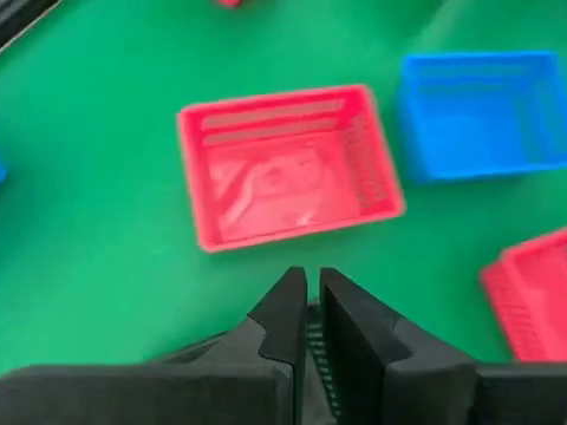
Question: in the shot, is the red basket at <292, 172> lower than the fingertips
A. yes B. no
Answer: B

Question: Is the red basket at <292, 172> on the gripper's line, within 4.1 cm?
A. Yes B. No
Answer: A

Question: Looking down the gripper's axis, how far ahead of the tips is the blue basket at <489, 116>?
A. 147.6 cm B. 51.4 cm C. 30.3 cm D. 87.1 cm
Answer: C

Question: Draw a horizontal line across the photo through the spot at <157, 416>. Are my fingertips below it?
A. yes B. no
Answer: B

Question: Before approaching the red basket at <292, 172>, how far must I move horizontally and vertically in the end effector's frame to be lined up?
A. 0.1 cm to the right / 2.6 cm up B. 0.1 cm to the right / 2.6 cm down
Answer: B

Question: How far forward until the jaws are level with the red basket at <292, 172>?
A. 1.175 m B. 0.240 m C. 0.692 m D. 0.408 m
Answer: B

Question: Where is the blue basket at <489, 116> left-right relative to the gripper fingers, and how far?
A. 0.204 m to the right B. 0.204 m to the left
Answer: A

